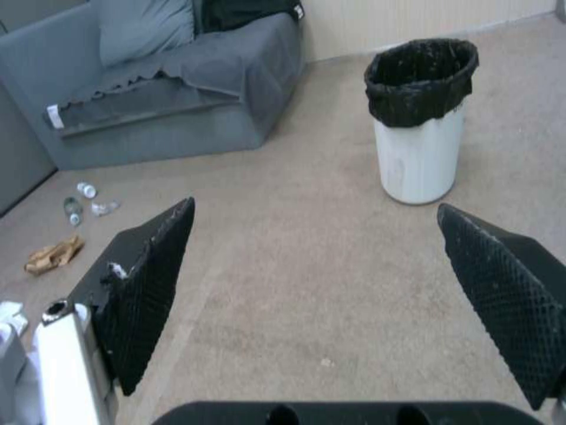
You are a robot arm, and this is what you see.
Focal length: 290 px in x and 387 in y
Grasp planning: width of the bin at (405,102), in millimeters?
218 millimeters
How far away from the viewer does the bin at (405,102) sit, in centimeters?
63.3 centimeters
